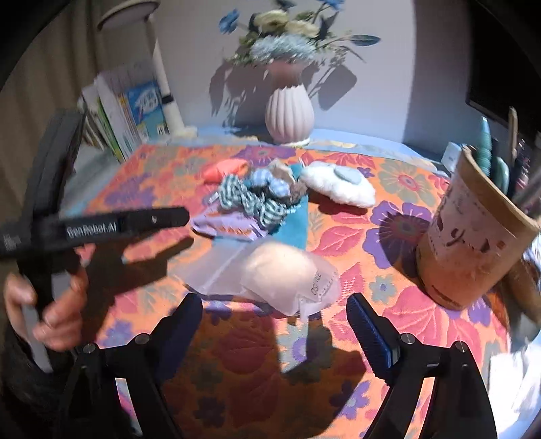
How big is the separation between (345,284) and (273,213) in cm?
9.3

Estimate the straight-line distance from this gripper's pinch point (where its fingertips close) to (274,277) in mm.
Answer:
18

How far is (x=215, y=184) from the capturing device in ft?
0.981

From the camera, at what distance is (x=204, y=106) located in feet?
1.597

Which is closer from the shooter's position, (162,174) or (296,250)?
(296,250)

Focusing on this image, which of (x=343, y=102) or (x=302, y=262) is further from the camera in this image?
(x=343, y=102)

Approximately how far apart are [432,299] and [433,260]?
0.132 feet

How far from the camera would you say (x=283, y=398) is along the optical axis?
0.117 m

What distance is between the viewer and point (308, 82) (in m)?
0.361

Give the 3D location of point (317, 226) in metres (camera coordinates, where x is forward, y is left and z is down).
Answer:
(0.222, -0.048, -0.014)

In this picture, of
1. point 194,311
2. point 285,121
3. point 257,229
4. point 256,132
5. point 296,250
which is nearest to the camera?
point 194,311

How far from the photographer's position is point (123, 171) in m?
0.390

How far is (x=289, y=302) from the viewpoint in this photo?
140 millimetres

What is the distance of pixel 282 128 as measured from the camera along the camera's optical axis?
33.1 centimetres

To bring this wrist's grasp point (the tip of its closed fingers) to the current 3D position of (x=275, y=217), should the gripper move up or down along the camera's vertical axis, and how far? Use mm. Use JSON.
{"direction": "up", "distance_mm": 58}

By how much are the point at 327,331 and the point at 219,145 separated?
0.399m

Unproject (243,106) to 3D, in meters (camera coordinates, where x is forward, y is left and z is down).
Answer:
(0.460, 0.078, -0.349)

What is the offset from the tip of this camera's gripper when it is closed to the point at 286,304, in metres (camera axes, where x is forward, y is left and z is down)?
(0.011, -0.008, 0.008)

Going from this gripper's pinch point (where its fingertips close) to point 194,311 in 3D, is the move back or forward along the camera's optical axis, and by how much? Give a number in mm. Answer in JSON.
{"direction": "back", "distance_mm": 31}

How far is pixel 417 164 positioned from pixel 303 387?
0.394m

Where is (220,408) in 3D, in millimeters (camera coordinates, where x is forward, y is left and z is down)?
(113, 39, 125)

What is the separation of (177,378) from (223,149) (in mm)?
388

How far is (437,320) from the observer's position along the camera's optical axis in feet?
0.438

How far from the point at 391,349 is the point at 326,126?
1.598ft

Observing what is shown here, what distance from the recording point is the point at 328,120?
1.369 feet

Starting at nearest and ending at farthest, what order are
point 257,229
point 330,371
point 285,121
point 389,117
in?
1. point 330,371
2. point 257,229
3. point 285,121
4. point 389,117
